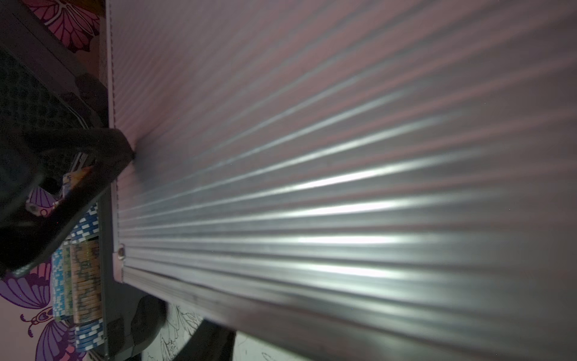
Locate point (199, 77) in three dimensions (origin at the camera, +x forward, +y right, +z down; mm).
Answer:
(68, -28, -31)

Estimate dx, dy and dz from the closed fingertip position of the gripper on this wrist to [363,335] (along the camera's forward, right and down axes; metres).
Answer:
(-0.059, 0.014, -0.024)

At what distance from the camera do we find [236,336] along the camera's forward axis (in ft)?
0.494

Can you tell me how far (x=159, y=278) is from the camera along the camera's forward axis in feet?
0.268

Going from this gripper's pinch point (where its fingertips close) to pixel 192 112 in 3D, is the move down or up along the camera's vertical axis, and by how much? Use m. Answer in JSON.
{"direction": "up", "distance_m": 0.072}

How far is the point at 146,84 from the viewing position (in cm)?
9.7

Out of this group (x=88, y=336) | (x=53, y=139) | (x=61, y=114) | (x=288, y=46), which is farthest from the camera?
(x=61, y=114)

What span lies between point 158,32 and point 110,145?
5.4cm

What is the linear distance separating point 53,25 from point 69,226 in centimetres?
62.3

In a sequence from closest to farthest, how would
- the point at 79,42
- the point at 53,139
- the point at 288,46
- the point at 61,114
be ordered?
1. the point at 288,46
2. the point at 53,139
3. the point at 61,114
4. the point at 79,42

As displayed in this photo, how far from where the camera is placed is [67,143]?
0.288ft

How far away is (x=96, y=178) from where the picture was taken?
99 mm

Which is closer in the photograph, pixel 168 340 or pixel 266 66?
pixel 266 66

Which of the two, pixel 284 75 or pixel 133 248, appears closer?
pixel 284 75

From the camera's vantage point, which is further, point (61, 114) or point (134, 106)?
point (61, 114)

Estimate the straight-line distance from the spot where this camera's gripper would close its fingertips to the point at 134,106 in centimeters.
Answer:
11.7

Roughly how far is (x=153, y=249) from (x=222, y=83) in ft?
0.236

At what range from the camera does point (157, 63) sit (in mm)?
90

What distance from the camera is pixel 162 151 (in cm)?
8.5

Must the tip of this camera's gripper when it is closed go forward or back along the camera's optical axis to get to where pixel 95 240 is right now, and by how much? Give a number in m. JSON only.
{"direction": "forward", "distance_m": 0.108}

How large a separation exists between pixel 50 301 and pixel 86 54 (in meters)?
0.541

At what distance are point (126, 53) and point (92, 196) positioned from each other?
0.077m

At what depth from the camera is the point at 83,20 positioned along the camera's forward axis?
1.591ft

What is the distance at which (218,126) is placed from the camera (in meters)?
0.061

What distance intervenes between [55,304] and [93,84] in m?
0.329

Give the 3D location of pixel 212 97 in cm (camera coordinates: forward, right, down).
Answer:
(6.3, -2.2, -2.3)

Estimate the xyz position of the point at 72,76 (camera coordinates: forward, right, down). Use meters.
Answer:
(0.213, -0.221, -0.099)
